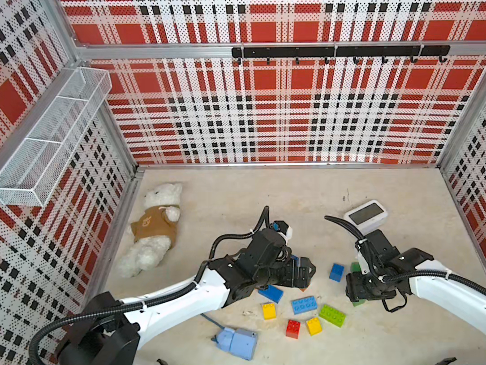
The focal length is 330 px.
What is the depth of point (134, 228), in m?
1.008
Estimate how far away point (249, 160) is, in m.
1.282
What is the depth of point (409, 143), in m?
1.224
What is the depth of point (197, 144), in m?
1.226
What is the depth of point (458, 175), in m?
1.187
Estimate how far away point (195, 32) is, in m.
0.891
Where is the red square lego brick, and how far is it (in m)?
(293, 328), 0.821 m
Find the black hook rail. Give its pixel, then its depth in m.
(413, 52), 0.903 m
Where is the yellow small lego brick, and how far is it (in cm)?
(313, 325), 84.8 cm
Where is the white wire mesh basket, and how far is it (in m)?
(27, 178), 0.694 m
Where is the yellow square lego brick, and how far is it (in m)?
(269, 310), 0.867 m
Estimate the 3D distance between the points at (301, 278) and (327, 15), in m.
0.675
